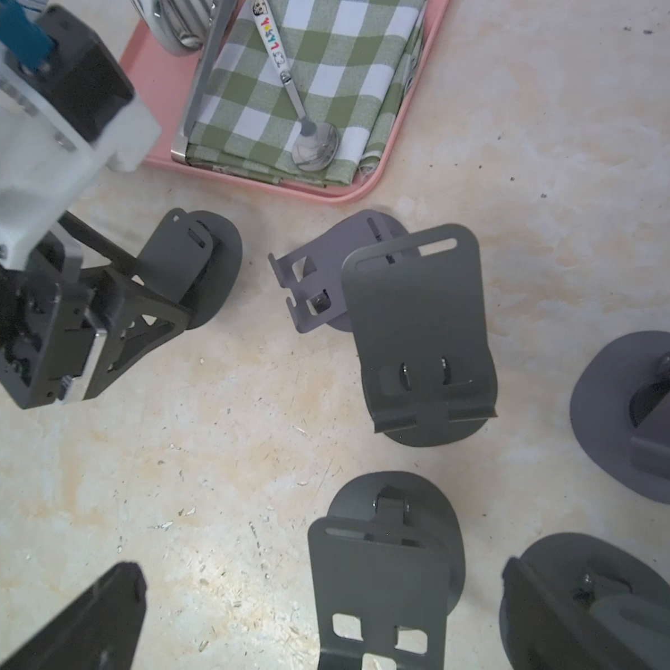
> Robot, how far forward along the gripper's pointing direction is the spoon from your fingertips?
Still 252mm.
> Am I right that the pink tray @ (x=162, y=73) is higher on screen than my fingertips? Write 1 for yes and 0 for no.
1.
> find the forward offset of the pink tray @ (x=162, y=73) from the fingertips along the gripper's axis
385mm from the fingertips.
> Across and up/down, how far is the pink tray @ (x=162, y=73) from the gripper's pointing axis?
Move 164mm left and 155mm up.
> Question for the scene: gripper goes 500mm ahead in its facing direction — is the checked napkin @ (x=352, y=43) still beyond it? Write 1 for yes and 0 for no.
0
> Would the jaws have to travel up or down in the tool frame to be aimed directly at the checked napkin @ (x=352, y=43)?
Shift up.
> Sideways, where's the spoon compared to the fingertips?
It comes to 9mm left.
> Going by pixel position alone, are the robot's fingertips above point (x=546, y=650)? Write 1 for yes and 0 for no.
1.
